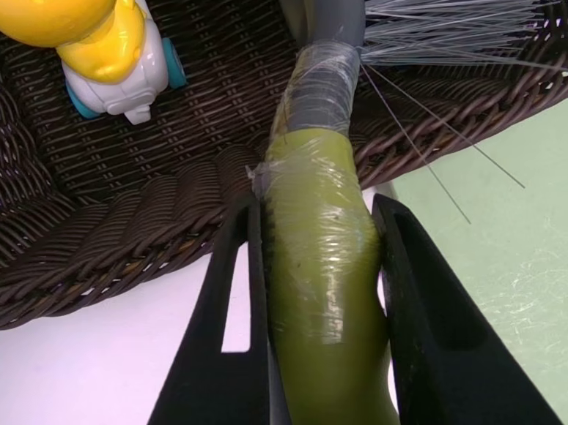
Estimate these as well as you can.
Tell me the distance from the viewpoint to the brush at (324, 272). 4.0 inches
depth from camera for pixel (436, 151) 7.2 inches
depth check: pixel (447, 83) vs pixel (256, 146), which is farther pixel (256, 146)
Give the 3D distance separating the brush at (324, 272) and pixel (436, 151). 4.0 inches
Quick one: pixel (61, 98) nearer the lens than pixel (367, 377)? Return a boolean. false
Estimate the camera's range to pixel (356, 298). 4.0 inches
